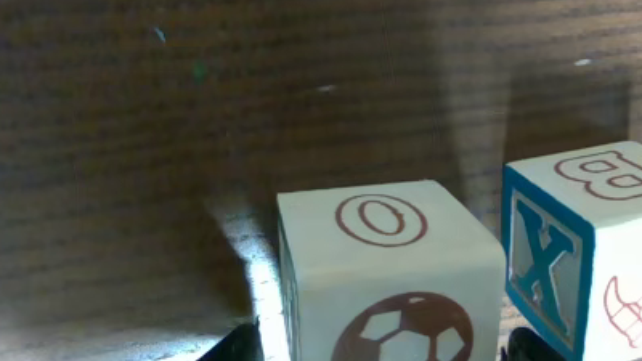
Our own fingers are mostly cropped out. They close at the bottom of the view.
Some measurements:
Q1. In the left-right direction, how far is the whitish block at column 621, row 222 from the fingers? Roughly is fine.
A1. 4 cm right

